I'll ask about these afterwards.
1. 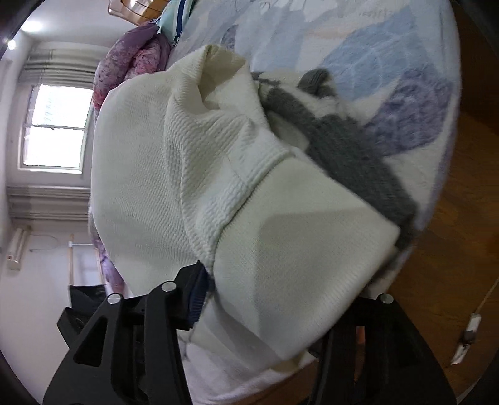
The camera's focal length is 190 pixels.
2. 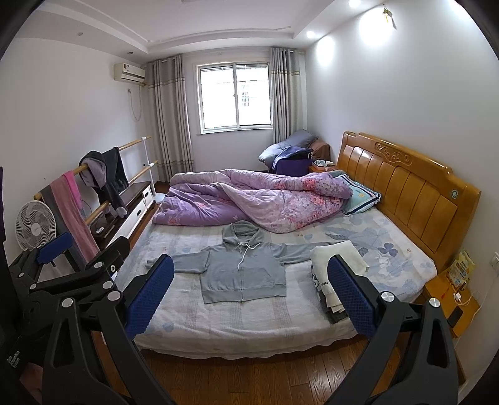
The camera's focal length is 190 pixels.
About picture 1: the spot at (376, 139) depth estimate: 0.117 metres.
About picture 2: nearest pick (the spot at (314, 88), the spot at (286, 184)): The spot at (286, 184).
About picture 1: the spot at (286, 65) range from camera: 0.173 metres.
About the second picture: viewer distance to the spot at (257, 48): 2.767 metres.
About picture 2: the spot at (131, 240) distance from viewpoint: 2.024 metres.
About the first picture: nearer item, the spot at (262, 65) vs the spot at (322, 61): The spot at (322, 61).
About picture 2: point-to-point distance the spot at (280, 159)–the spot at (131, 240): 2.277 metres.
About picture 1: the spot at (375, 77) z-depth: 0.111 metres.
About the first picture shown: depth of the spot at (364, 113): 0.121 metres.
